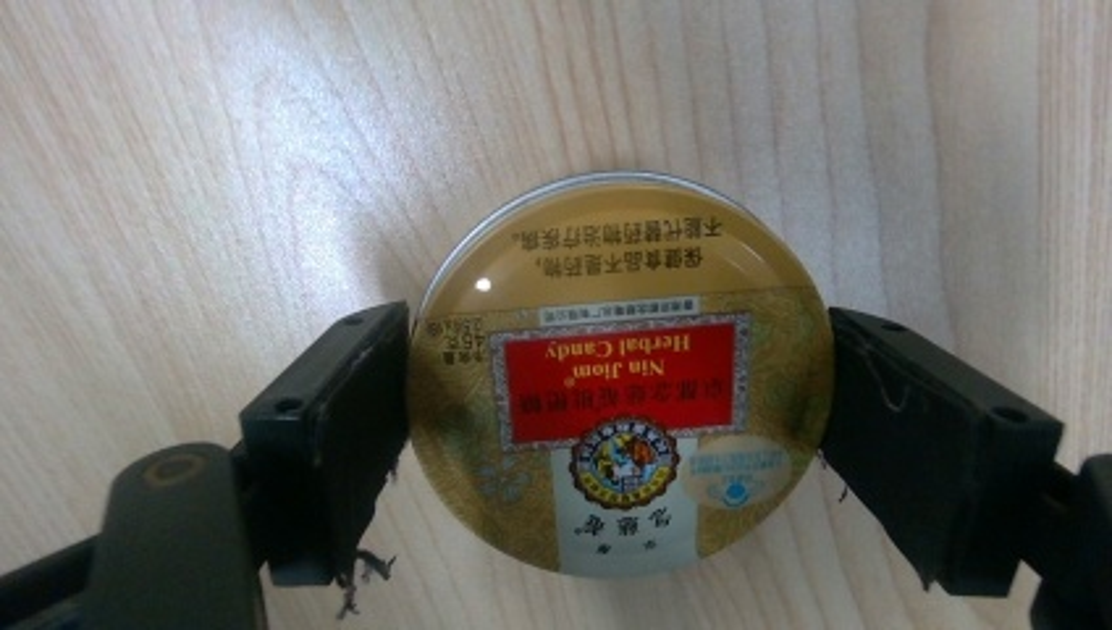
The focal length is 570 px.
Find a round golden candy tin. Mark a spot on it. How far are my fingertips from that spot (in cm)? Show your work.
Where the fingertips would meet: pixel (599, 358), depth ~ 11.2 cm
Round golden candy tin: pixel (622, 355), depth ~ 7.9 cm
Forward = object depth - fingertip depth = 7.9 - 11.2 = -3.3 cm
Right of the fingertips ~ 0.1 cm
Down from the fingertips ~ -0.3 cm
Straight-line distance = sqrt(forward**2 + right**2 + down**2) = sqrt((-3.3)**2 + 0.1**2 + (-0.3)**2) = 3.3 cm
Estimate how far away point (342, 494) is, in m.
0.070
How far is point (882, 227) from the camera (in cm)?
10.9
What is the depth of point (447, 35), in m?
0.094
